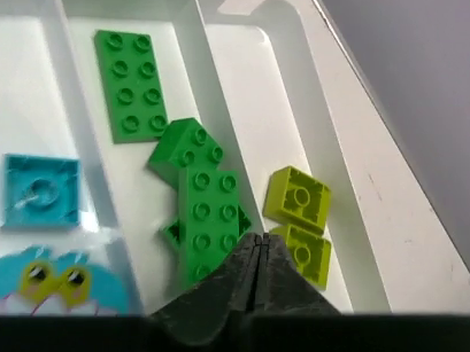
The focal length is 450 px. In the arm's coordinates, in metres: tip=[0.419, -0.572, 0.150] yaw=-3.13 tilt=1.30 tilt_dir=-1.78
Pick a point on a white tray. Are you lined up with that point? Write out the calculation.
White tray: pixel (9, 85)
Going straight down, the gripper lands at: (132, 282)
Offset right in the image ≈ -0.074 m
Offset up in the image ≈ 0.091 m
Image right, in the arm's axes = (cos(yaw), sin(yaw)) = (cos(-3.13), sin(-3.13)) = (-1.000, -0.012)
Image up, in the arm's axes = (-sin(yaw), cos(yaw)) = (0.012, -1.000)
Move = offset right · image right + offset up · image up = -0.074 · (-1.000, -0.012) + 0.091 · (0.012, -1.000) = (0.075, -0.090) m
Goal = tip + move = (0.419, -0.572) + (0.075, -0.090) = (0.494, -0.662) m
Length of the move = √(0.075² + (-0.090)²) = 0.117 m
Lined up (within 0.02 m)? 0.117 ≥ 0.02, so no
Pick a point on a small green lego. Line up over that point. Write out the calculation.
Small green lego: pixel (308, 249)
Going straight down, the gripper lands at: (132, 282)
Offset right in the image ≈ 0.105 m
Offset up in the image ≈ 0.029 m
Image right, in the arm's axes = (cos(yaw), sin(yaw)) = (cos(-3.13), sin(-3.13)) = (-1.000, -0.012)
Image up, in the arm's axes = (-sin(yaw), cos(yaw)) = (0.012, -1.000)
Move = offset right · image right + offset up · image up = 0.105 · (-1.000, -0.012) + 0.029 · (0.012, -1.000) = (-0.105, -0.030) m
Goal = tip + move = (0.419, -0.572) + (-0.105, -0.030) = (0.314, -0.602) m
Length of the move = √((-0.105)² + (-0.030)²) = 0.109 m
Already lined up (within 0.02 m)? 0.109 ≥ 0.02, so no
